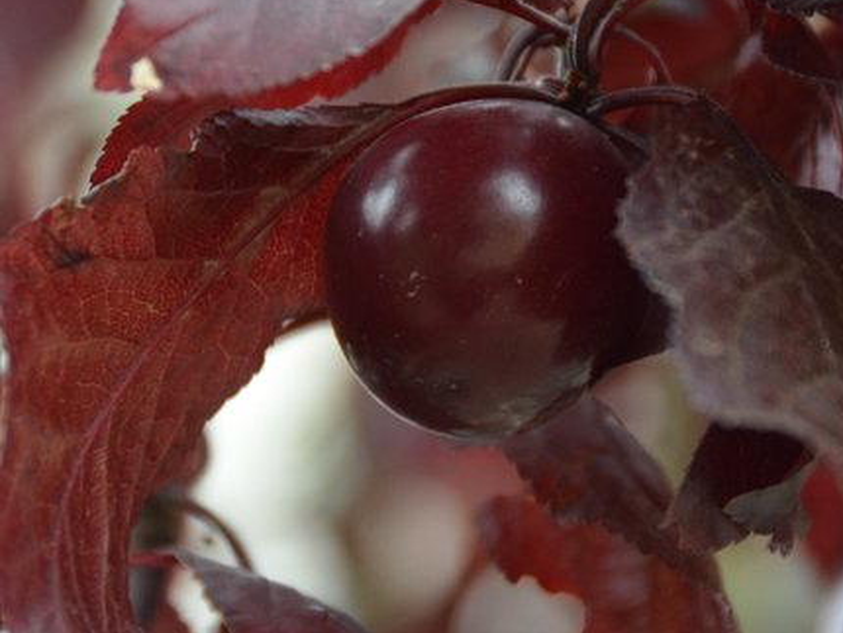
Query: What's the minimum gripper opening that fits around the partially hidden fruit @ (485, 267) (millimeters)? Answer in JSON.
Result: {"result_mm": 26}
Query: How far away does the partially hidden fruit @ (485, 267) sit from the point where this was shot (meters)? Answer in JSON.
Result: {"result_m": 0.214}
